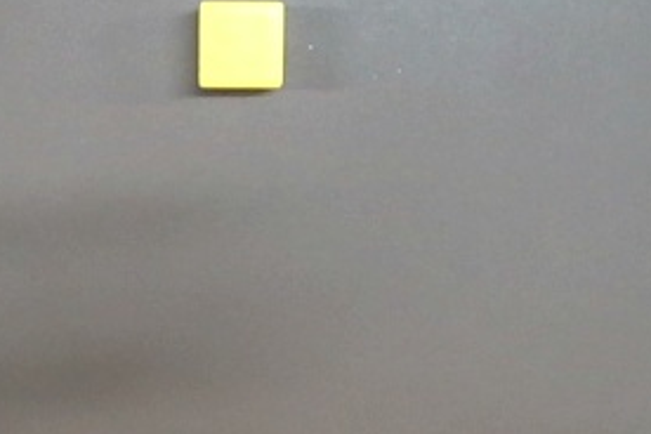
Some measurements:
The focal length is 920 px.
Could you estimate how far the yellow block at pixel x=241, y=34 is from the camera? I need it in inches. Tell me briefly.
That's 21.1 inches.
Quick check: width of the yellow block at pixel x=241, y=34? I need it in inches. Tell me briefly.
2.0 inches, roughly.
